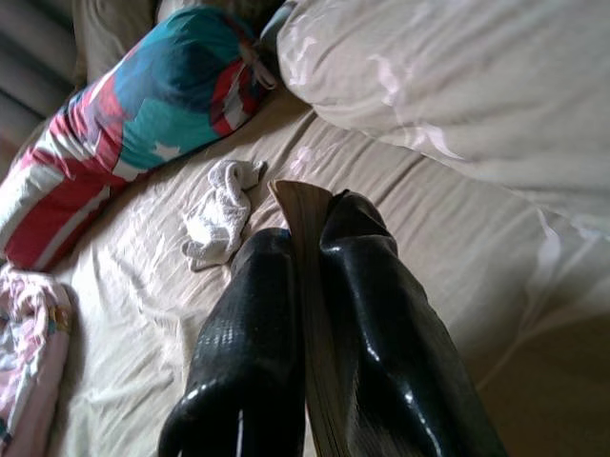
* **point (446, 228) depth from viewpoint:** 326 millimetres
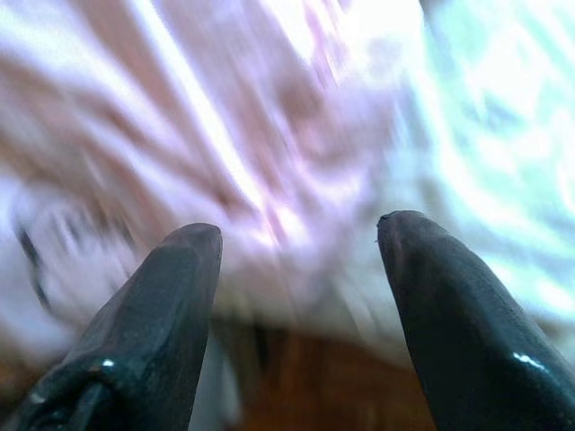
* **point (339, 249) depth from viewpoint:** 222 millimetres
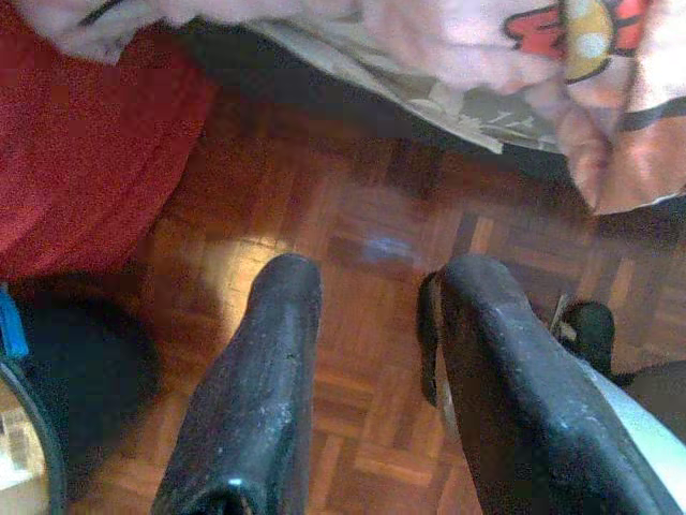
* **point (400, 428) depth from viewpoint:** 652 millimetres
